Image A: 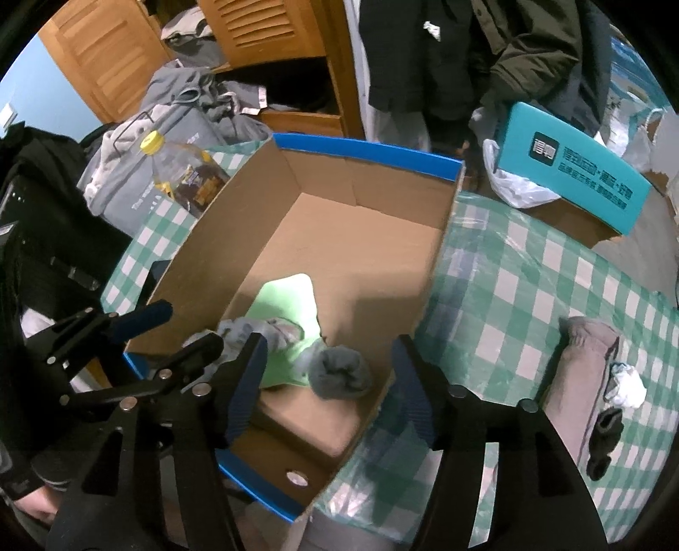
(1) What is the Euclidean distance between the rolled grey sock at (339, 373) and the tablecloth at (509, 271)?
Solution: 219 mm
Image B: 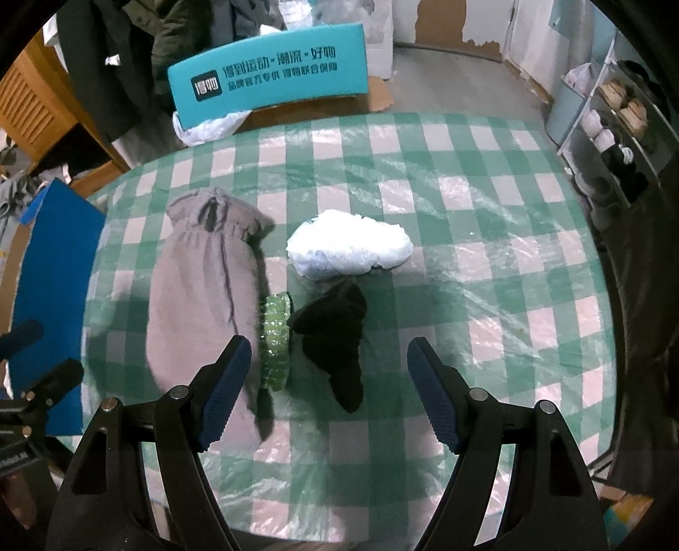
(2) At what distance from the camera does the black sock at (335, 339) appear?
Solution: 168 mm
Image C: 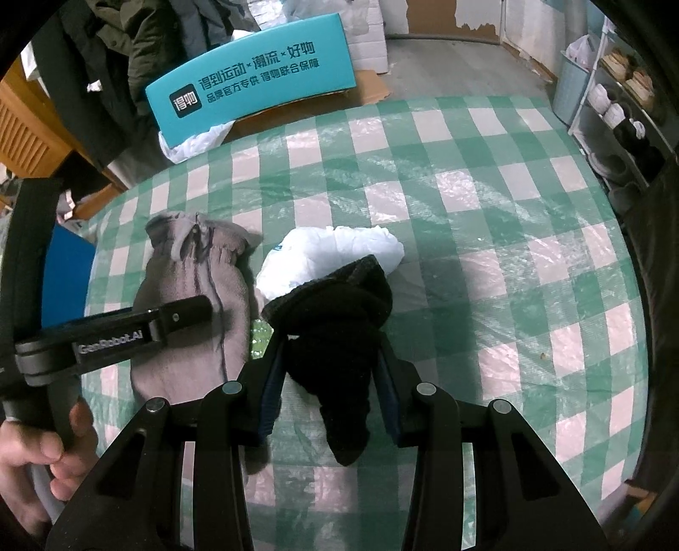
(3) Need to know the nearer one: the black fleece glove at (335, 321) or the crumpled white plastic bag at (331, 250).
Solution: the black fleece glove
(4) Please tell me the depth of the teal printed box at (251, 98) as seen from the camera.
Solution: 332 mm
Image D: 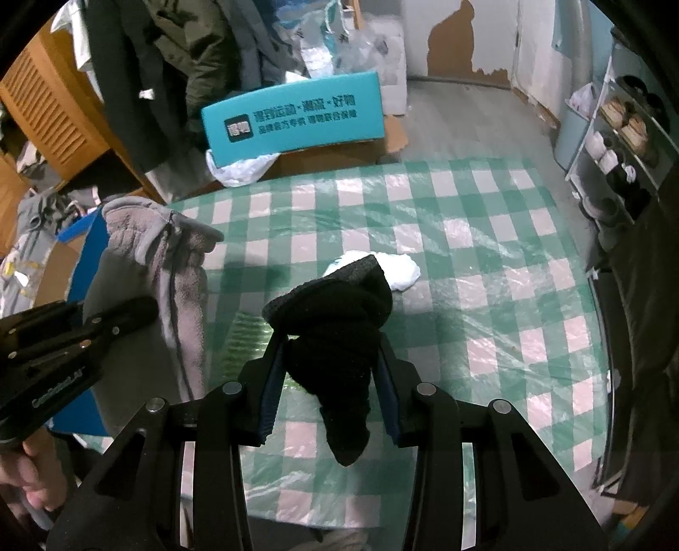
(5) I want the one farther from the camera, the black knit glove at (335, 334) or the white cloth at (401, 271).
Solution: the white cloth
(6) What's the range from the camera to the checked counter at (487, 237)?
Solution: 257 mm
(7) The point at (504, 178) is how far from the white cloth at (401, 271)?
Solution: 211 mm
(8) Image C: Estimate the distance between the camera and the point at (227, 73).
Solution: 292 mm
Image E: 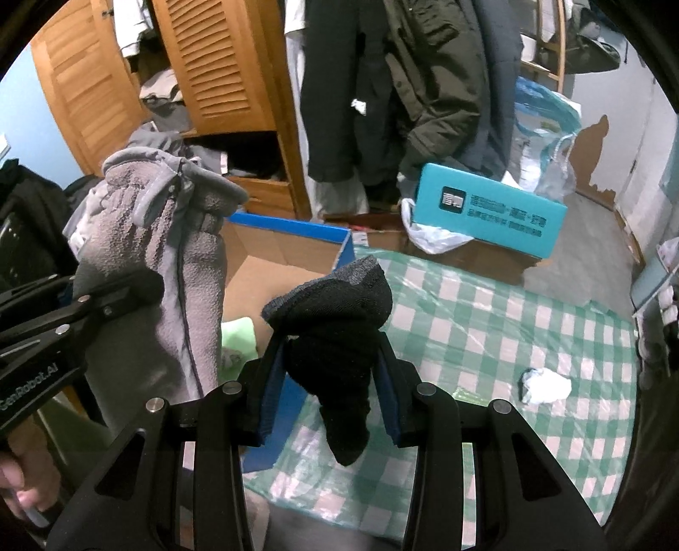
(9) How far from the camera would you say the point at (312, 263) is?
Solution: 414 mm
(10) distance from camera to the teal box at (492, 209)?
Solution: 447 mm
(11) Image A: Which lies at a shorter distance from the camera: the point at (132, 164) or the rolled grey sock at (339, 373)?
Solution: the rolled grey sock at (339, 373)
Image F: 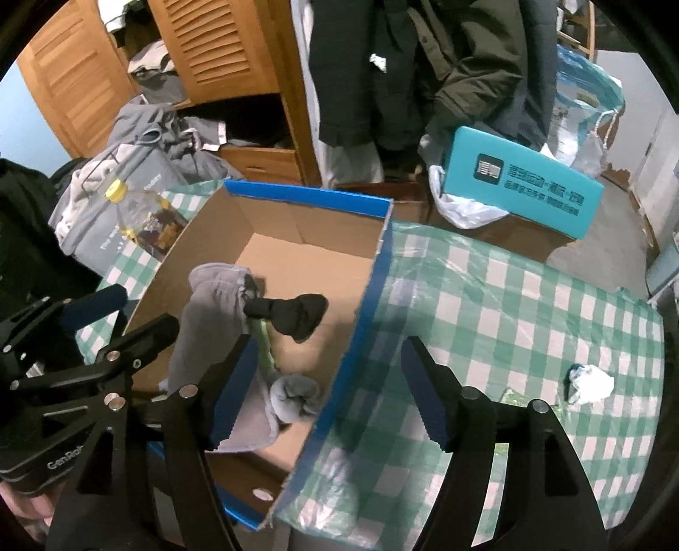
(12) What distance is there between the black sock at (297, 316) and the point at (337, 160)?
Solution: 557 mm
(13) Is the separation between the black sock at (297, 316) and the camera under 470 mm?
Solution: yes
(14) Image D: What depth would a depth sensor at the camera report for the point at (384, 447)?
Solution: 188 mm
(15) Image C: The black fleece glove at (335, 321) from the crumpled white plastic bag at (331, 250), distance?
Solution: 65 mm
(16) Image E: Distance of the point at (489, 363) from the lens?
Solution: 311 mm
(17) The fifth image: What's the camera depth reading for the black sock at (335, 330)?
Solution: 98 mm
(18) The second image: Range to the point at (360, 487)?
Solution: 141 mm
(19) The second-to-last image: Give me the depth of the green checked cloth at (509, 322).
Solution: 332 mm
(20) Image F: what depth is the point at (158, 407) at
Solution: 67 mm
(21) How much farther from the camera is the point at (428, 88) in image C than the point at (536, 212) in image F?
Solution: 373 mm
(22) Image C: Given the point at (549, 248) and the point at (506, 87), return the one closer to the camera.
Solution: the point at (549, 248)
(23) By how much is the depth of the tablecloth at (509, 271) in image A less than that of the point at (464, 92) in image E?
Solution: 86 mm
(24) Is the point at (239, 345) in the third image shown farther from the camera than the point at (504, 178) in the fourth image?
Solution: no
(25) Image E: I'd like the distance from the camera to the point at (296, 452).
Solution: 264 mm
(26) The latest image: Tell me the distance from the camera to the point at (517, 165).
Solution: 343 mm
